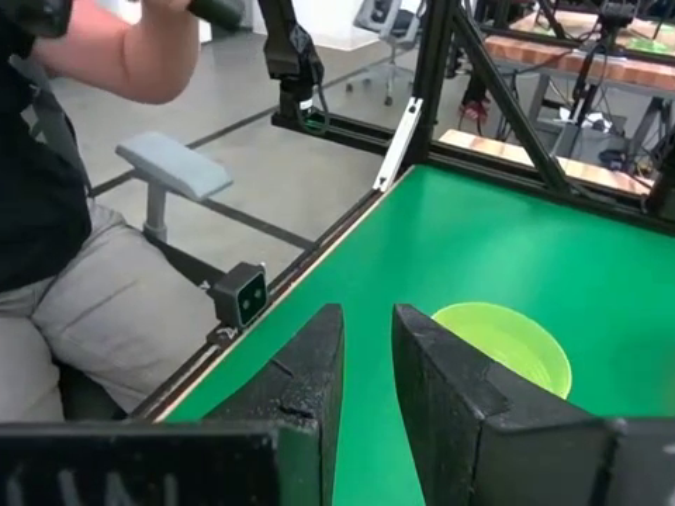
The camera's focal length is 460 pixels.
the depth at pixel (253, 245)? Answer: 2348 millimetres
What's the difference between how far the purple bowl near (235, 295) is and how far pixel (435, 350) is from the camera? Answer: I don't see any purple bowl in this image.
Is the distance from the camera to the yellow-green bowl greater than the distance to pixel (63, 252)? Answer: no
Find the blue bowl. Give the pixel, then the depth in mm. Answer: I don't see a blue bowl.
